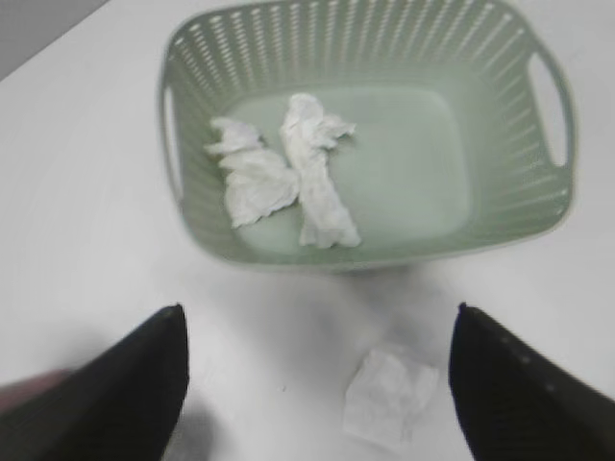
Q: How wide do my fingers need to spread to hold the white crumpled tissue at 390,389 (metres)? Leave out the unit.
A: 0.048
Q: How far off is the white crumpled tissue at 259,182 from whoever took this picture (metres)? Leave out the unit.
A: 0.337
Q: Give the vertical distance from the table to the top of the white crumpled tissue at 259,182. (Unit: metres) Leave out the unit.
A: 0.018
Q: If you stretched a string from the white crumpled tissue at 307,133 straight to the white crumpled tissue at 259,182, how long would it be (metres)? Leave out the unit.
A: 0.053
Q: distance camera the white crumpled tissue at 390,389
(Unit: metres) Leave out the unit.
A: 0.311
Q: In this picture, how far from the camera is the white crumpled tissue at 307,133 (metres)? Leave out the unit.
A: 0.351
